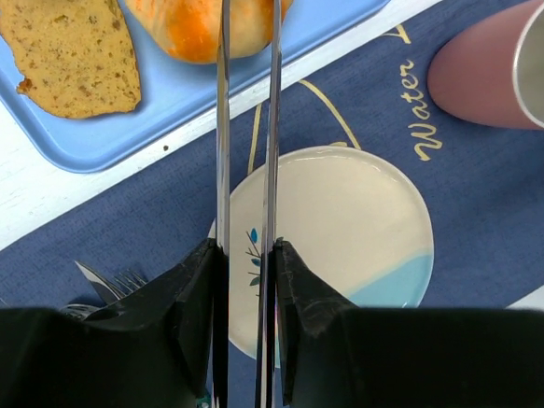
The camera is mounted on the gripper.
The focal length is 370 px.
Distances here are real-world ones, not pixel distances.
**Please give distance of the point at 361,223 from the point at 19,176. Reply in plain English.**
Just about 27.8 centimetres.

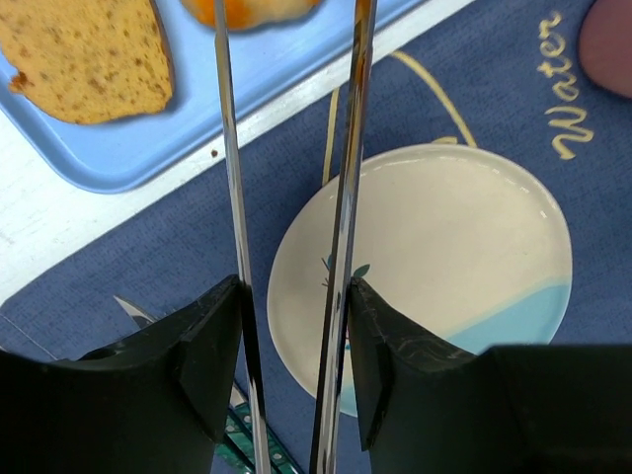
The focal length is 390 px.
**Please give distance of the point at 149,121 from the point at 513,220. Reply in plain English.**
Just about 23.5 centimetres.

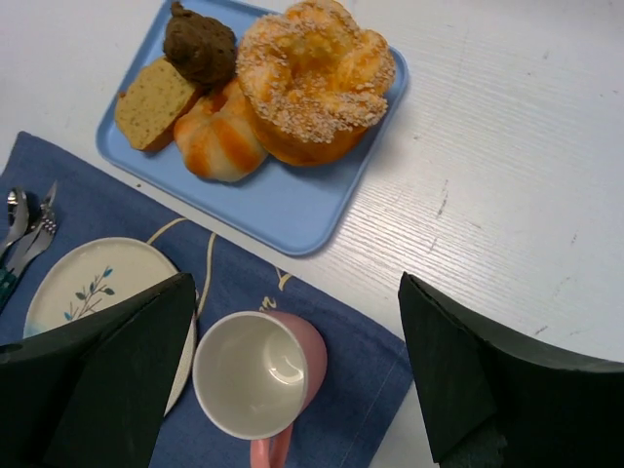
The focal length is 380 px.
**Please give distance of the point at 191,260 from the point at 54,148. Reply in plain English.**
Just about 24.4 centimetres.

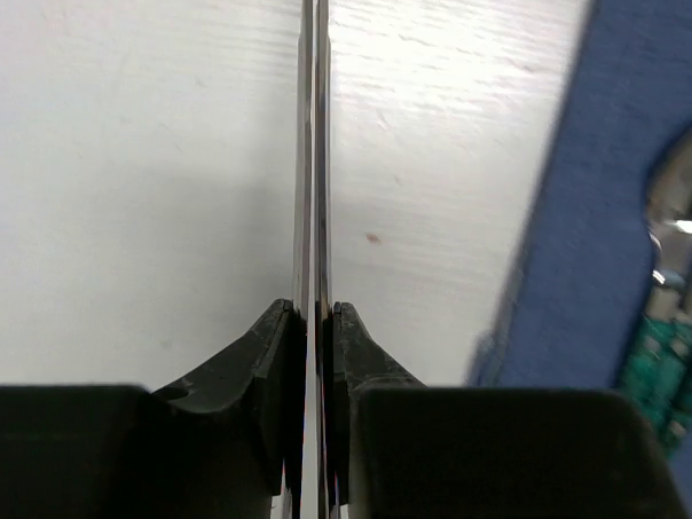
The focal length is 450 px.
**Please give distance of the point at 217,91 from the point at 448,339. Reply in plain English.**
Just about 16.3 centimetres.

